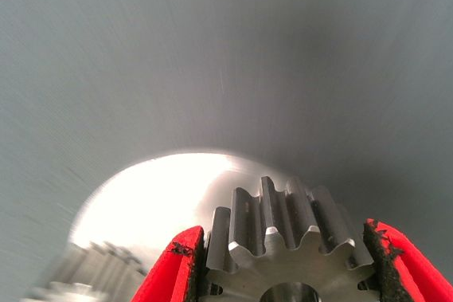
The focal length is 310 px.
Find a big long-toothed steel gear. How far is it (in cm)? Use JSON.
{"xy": [289, 266], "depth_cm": 7.6}
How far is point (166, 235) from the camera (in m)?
0.15
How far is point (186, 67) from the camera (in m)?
0.12
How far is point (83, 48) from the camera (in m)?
0.12
